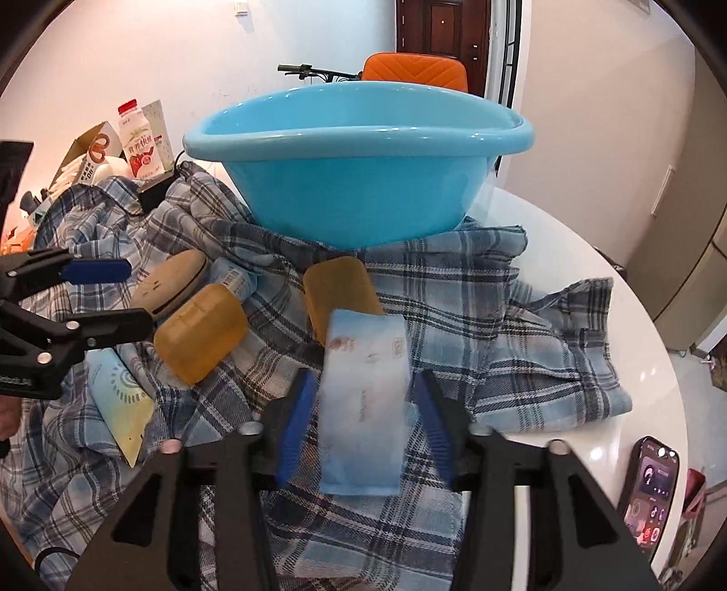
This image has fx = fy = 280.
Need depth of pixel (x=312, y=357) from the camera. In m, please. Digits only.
0.162
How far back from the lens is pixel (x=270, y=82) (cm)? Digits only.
106.1
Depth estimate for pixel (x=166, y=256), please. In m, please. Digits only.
0.220
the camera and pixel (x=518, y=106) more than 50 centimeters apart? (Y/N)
Y
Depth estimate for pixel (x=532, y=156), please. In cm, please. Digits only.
101.5
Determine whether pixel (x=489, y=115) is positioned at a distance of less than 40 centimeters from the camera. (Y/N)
Y
